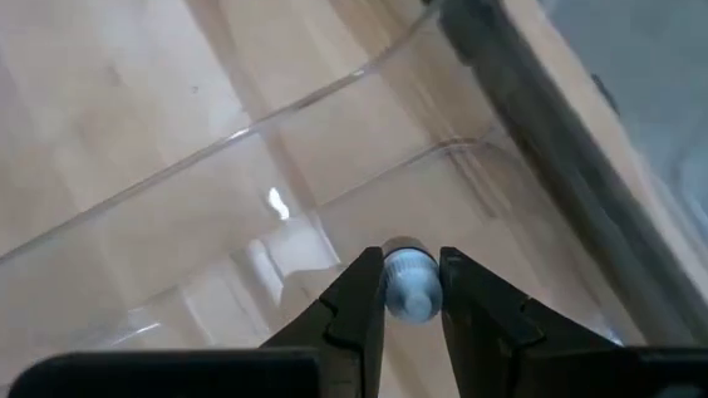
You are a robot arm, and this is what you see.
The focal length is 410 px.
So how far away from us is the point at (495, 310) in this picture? approximately 68 mm
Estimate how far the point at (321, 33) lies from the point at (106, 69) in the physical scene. approximately 104 mm
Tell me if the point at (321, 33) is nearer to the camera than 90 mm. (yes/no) no
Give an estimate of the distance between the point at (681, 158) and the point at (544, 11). approximately 88 mm
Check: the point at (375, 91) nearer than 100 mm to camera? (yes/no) no
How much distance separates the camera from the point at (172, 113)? approximately 190 mm
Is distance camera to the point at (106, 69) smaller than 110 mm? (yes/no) no
